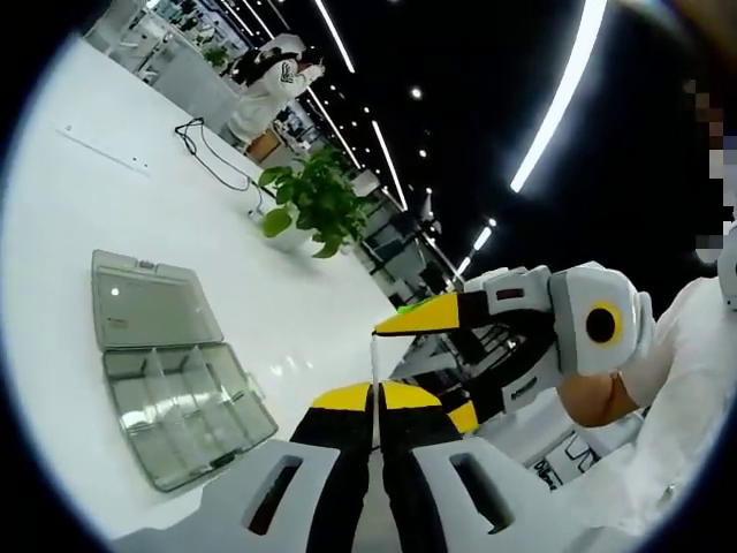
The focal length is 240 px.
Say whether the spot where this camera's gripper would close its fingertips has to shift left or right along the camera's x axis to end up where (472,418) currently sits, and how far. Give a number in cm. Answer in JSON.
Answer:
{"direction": "right", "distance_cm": 5.4}

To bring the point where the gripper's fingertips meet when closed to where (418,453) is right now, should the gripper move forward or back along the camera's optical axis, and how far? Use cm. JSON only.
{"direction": "back", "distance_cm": 6.2}

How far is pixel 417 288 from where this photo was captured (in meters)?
5.254

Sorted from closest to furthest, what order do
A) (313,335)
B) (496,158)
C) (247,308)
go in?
1. (247,308)
2. (313,335)
3. (496,158)

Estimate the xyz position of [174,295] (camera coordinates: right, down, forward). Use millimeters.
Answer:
(-237, 24, 216)

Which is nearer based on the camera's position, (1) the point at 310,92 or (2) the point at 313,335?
(2) the point at 313,335

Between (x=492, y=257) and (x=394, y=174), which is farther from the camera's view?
(x=394, y=174)

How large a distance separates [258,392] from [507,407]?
0.239 m

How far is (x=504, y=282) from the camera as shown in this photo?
0.137 m

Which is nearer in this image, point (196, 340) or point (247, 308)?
point (196, 340)

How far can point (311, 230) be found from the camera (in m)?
0.688

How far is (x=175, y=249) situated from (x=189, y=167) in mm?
328

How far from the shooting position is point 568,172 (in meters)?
1.885

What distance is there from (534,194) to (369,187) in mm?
3642

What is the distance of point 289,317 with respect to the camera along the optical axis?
0.478 metres

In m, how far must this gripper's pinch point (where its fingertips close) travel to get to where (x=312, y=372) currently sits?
0.338

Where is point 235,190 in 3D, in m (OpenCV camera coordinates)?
(-0.433, -0.266, 0.638)

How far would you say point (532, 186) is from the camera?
2533 millimetres

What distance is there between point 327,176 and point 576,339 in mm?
646

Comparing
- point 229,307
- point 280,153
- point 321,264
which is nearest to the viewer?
point 229,307

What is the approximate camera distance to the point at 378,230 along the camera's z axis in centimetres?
532.3

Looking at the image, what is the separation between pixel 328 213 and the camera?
613 mm

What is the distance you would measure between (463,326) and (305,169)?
632 millimetres

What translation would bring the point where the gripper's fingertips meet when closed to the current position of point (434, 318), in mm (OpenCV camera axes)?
(29, -36, 9)

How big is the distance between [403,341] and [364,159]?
5.329 metres

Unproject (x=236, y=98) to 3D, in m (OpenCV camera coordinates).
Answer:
(-0.616, -0.794, 0.738)

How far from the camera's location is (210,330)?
0.233 metres
